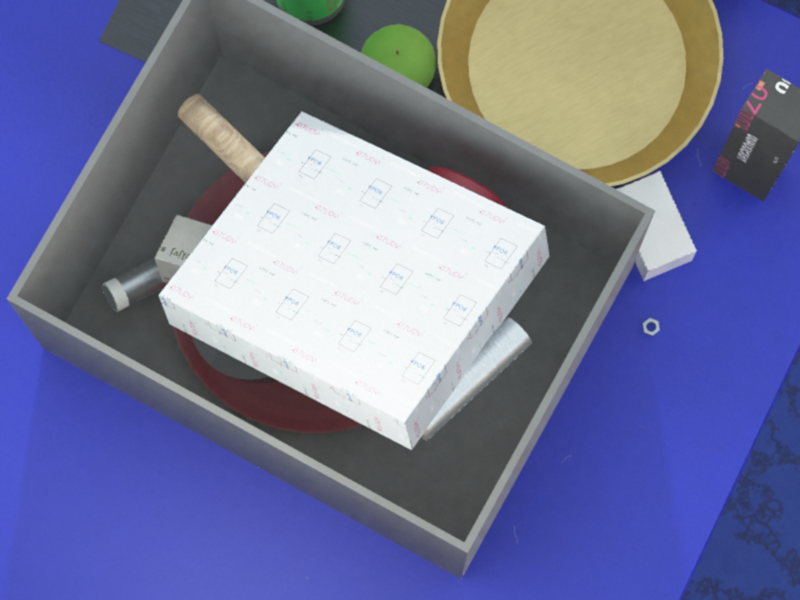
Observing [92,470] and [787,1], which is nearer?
[92,470]

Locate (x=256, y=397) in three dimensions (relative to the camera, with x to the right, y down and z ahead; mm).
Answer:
(-119, 81, 2320)

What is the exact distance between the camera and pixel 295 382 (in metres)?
2.12

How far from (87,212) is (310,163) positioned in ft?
0.60

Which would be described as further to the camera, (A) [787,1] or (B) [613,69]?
(A) [787,1]

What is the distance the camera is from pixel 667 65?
238.9 cm

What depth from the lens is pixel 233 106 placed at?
7.820 ft

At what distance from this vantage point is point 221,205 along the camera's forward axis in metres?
2.35

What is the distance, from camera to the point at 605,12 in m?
2.40

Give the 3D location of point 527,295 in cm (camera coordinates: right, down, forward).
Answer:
(10.7, -0.4, 235.3)

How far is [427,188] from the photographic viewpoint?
2157 millimetres

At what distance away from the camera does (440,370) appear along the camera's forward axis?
207.0cm

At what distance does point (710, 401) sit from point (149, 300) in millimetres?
478

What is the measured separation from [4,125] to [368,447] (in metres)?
0.42

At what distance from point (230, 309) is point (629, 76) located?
1.520ft

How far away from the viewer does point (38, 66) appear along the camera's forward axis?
2394 millimetres

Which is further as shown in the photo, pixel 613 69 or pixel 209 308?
pixel 613 69
